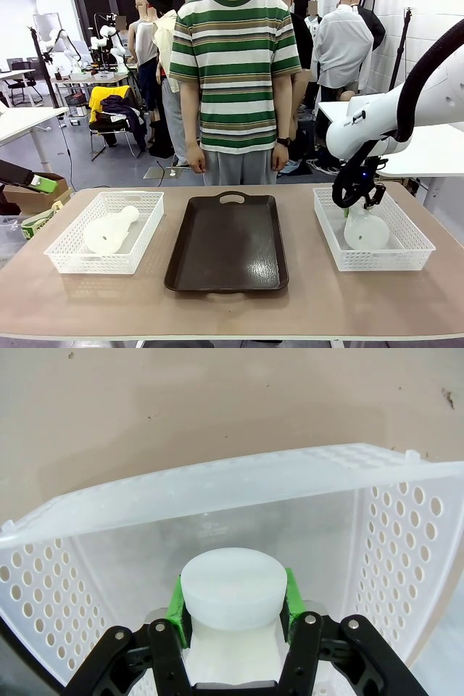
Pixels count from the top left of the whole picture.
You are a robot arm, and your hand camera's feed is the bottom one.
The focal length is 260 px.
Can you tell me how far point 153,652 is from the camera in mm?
85

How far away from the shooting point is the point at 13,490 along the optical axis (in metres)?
0.132

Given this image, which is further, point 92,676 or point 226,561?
point 226,561

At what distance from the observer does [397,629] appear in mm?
128

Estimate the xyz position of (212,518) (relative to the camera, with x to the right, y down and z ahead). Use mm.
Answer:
(-12, -6, 152)

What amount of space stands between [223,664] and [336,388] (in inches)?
6.30

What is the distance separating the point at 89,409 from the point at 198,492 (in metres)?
0.100

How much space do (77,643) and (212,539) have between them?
0.112 m

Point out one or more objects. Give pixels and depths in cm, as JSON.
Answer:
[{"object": "white cap", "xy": [230, 578], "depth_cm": 12.1}]

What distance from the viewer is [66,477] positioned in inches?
5.22

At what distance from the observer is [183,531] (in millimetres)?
155

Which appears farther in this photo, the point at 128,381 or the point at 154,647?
the point at 128,381

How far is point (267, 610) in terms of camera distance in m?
0.116

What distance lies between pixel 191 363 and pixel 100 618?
0.175 m

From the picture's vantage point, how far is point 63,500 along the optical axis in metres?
0.130

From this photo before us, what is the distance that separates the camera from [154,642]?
9.1cm

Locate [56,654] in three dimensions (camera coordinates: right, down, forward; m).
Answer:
(-0.103, 0.073, 0.116)

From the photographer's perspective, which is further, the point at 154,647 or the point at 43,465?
the point at 43,465
